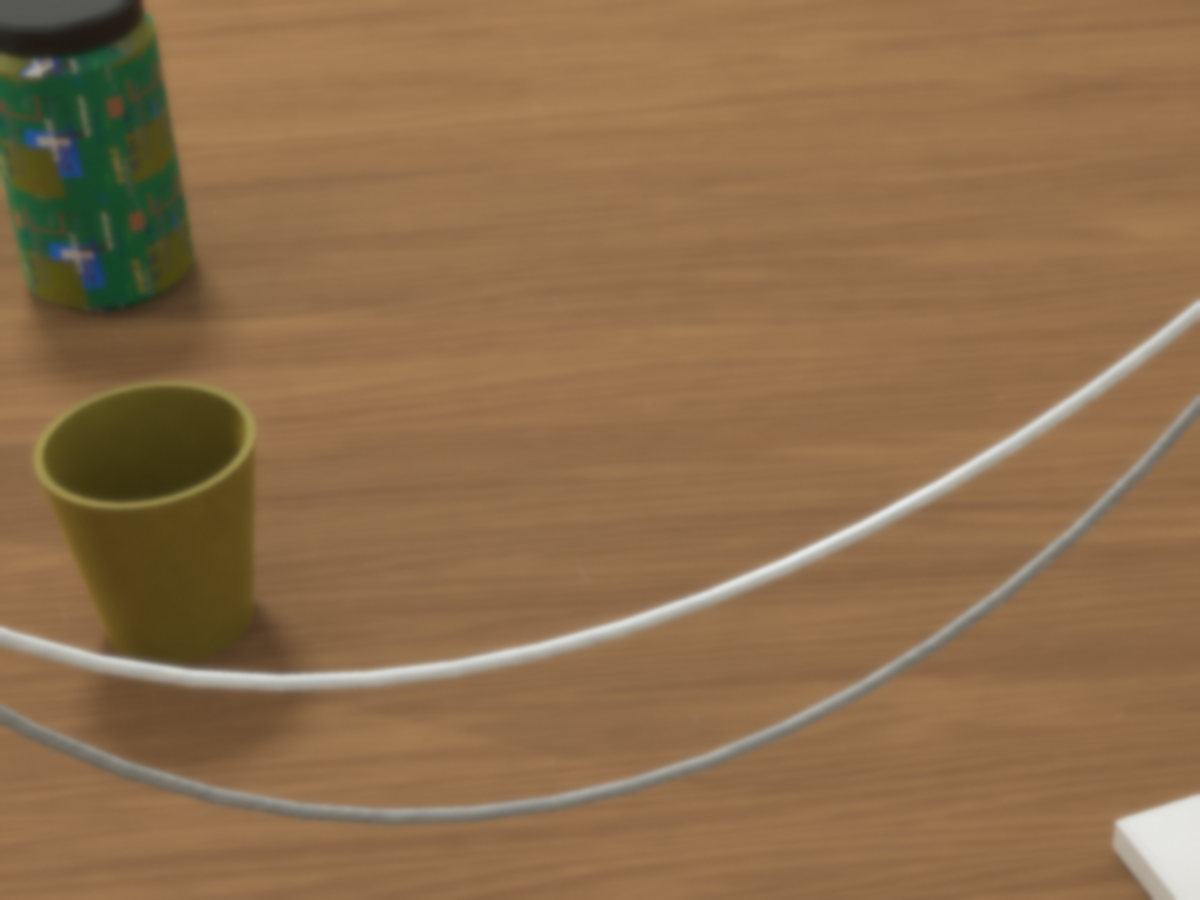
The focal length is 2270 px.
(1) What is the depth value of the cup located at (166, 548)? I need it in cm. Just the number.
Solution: 76.4
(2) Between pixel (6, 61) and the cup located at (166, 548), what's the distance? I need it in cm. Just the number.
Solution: 27.8
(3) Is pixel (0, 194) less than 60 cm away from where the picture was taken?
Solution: no
